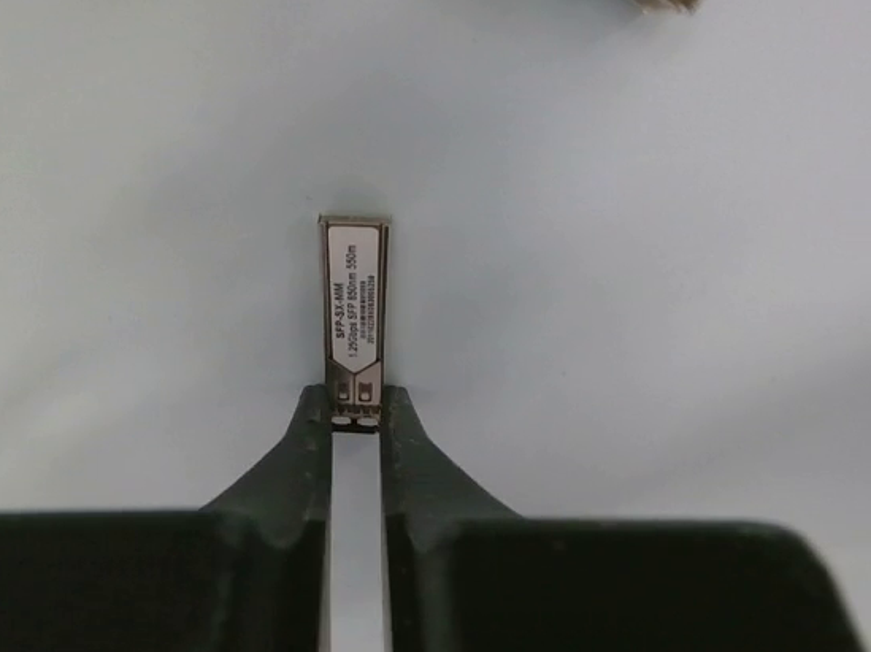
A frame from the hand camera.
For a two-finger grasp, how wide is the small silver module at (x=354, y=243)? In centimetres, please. I'd say 1.2 centimetres.
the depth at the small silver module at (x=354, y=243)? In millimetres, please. About 119 millimetres from the camera.
